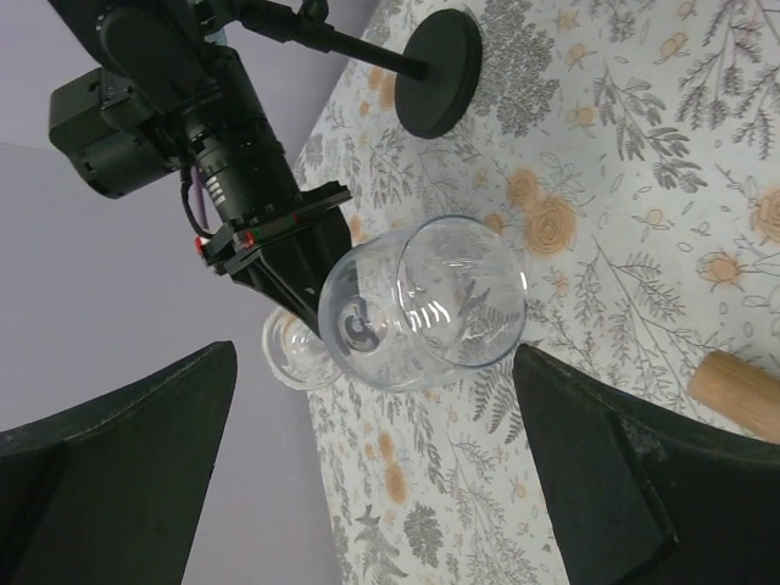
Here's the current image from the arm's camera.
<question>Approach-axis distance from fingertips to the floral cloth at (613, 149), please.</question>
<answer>18.9 cm</answer>
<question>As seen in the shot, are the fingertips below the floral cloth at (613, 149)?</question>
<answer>yes</answer>
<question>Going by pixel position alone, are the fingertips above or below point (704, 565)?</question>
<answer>above</answer>
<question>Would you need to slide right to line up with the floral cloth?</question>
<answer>yes</answer>
